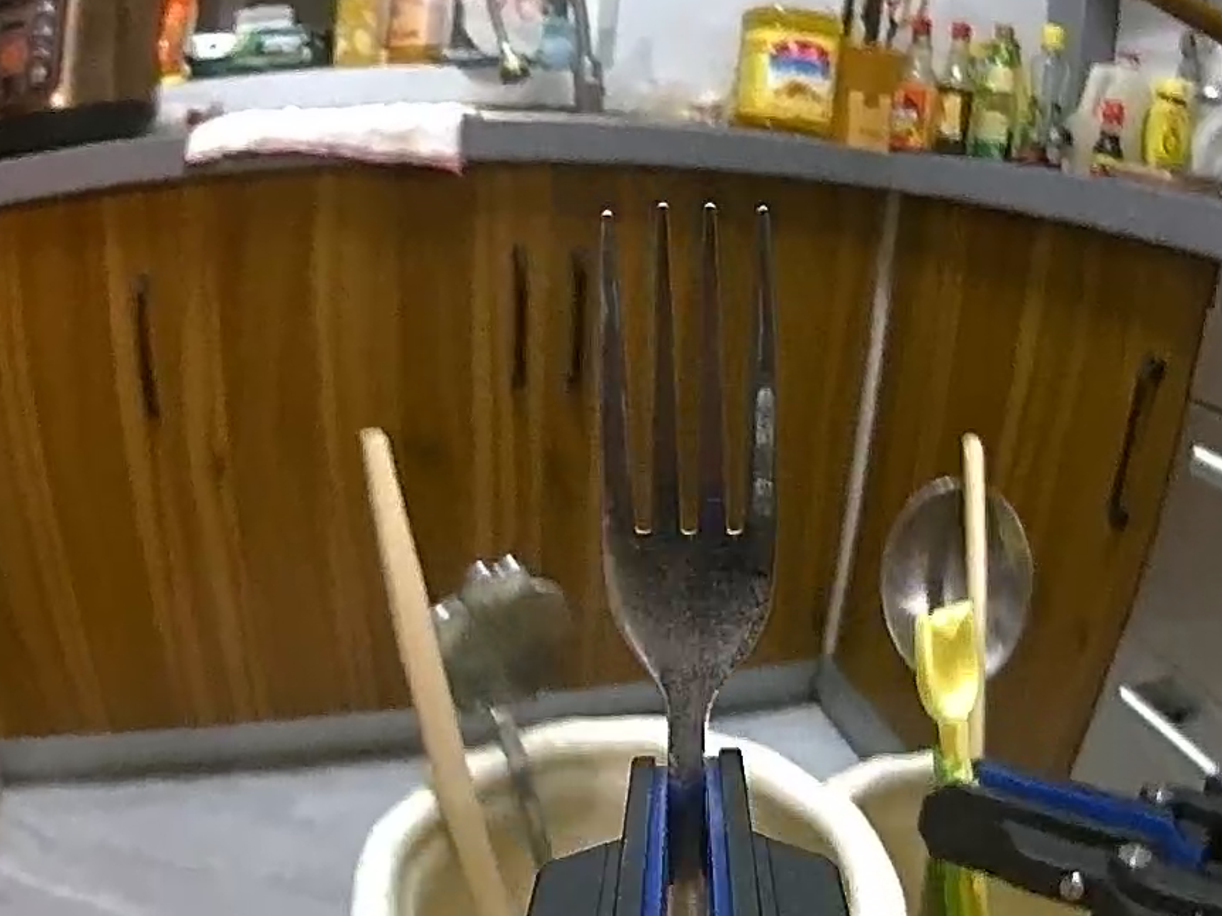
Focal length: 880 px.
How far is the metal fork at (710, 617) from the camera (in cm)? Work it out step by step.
Physical size ≈ 2.3 cm
Edge pixels: (615, 619), (765, 617)
Size in pixels = sqrt((765 - 615)^2 + (619 - 617)^2) = 150 px
Distance = focal length * physical size / size in pixels = 880 * 2.3 / 150 = 13.5 cm
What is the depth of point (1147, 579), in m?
0.67
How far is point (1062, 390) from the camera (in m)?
0.74
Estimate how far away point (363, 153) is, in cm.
71.8
